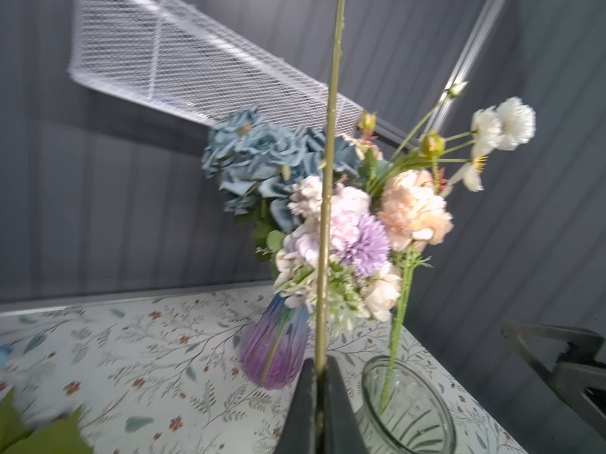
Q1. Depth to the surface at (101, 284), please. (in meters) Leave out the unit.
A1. 0.509

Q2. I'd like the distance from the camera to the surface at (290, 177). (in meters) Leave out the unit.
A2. 0.293

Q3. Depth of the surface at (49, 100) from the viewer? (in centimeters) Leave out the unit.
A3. 35.7

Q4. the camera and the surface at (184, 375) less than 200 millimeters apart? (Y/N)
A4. N

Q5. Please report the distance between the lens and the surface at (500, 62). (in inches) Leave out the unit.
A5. 24.5

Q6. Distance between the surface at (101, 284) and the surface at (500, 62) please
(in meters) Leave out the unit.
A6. 1.028

